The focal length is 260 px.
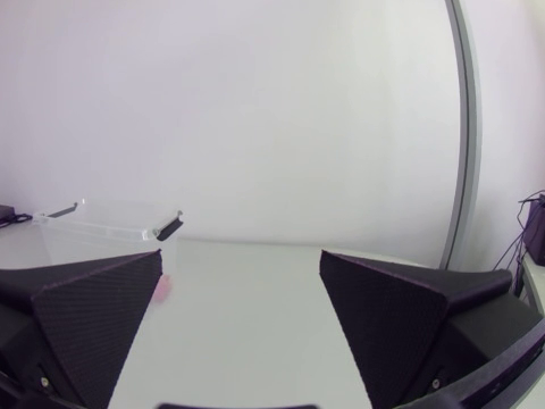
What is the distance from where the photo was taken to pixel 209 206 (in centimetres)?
78.5

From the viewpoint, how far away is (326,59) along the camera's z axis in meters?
0.684

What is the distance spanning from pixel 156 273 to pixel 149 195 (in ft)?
2.468

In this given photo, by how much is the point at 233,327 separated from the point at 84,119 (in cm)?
81.9

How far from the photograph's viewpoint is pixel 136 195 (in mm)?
765

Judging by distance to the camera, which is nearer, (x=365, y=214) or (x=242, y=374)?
(x=242, y=374)

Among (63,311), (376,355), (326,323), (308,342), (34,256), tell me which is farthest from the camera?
(34,256)

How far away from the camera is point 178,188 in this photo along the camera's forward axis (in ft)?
2.511

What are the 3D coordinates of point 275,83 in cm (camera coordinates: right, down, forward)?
(1.5, -35.3, 69.9)

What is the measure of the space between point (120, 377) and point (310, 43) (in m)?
0.898

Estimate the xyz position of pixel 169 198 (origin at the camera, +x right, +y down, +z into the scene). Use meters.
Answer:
(-0.324, -0.018, 0.773)

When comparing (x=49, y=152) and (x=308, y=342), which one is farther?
(x=49, y=152)

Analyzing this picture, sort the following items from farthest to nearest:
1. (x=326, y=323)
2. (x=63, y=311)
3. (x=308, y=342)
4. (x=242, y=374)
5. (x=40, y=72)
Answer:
1. (x=40, y=72)
2. (x=326, y=323)
3. (x=308, y=342)
4. (x=242, y=374)
5. (x=63, y=311)

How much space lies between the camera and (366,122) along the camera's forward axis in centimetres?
73.9

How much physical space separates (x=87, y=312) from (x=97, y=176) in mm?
887

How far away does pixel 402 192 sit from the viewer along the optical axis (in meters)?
0.803

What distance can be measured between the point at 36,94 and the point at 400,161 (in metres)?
1.395

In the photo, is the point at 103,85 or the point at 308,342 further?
the point at 103,85

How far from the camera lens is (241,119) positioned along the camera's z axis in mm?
722

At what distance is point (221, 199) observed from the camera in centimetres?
78.1

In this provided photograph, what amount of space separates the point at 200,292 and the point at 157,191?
1.337 feet

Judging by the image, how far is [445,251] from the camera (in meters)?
0.635

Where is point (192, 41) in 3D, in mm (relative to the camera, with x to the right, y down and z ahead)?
(-233, -498, 647)
